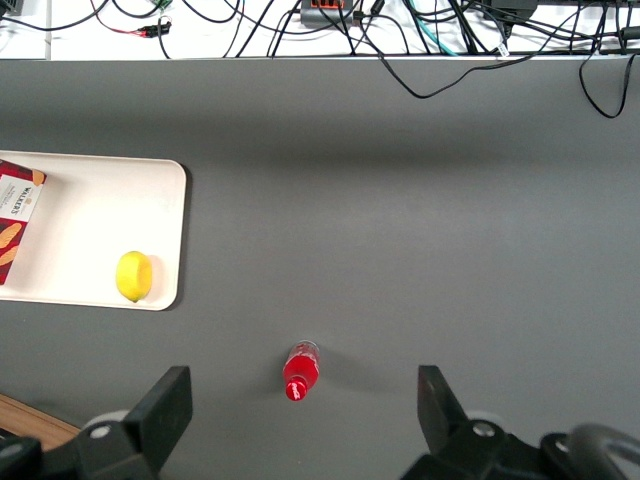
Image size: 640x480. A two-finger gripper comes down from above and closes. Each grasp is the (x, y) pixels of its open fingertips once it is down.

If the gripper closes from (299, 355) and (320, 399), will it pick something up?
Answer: No

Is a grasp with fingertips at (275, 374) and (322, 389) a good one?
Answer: Yes

